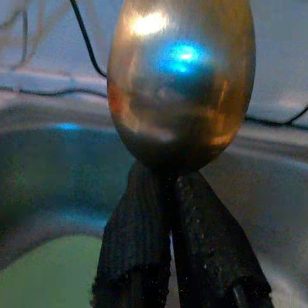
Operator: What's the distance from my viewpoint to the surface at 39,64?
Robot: 42.5cm
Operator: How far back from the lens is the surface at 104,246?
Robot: 6.3cm
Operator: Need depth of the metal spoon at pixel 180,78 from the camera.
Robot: 7.4cm
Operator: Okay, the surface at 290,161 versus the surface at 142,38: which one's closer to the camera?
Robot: The surface at 142,38
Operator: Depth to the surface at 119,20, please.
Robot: 8.1cm
